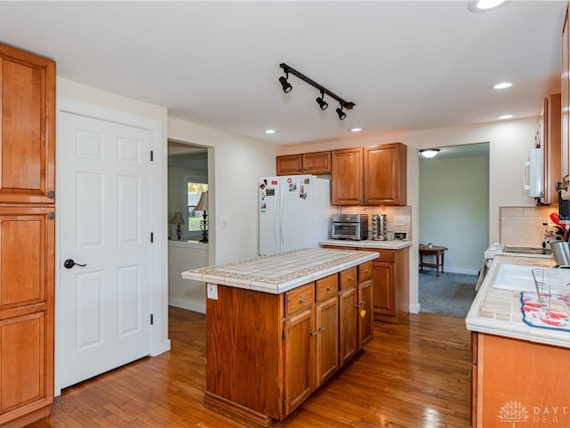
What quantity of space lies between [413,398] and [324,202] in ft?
8.80

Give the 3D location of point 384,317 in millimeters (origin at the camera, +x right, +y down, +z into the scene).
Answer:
(1171, 1217, 4030)

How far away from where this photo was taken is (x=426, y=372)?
2.78 metres

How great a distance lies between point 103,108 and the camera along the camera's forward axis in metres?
2.79

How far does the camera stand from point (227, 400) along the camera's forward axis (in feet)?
7.29

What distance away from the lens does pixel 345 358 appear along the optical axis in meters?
2.74

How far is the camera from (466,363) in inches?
115

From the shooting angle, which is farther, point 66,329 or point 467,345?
point 467,345

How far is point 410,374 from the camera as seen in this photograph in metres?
2.75

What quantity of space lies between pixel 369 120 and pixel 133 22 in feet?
8.50

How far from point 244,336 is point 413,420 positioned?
3.86ft

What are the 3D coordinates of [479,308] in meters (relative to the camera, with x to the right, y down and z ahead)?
(0.83, 0.41, 1.47)

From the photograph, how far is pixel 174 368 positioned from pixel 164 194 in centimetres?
154

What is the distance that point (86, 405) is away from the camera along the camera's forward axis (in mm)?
2370

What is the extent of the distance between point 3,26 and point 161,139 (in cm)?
146

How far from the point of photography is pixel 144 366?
2.98 meters

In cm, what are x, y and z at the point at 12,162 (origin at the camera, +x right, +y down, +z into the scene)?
(-163, -31, 208)

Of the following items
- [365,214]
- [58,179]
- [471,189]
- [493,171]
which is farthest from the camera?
[471,189]

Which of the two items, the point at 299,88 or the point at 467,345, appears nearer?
the point at 299,88

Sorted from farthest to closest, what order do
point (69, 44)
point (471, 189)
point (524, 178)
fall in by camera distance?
point (471, 189)
point (524, 178)
point (69, 44)

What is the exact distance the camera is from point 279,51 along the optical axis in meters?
2.13

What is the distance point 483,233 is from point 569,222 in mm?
3911

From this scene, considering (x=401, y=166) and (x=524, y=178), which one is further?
(x=401, y=166)
